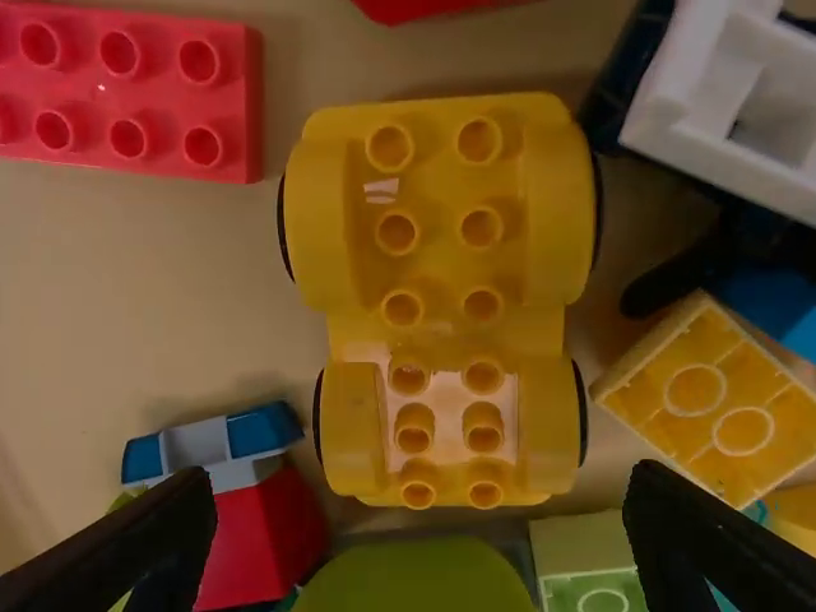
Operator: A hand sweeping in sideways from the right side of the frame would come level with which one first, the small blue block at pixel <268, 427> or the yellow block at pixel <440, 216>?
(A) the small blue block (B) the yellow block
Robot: (B) the yellow block
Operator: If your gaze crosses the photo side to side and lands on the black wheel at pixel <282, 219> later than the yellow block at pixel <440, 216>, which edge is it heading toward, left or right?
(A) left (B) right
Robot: (A) left
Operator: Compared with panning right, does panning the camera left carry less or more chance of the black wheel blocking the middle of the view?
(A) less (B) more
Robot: (B) more
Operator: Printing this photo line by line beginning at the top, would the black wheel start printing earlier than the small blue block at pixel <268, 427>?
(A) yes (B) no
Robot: (A) yes
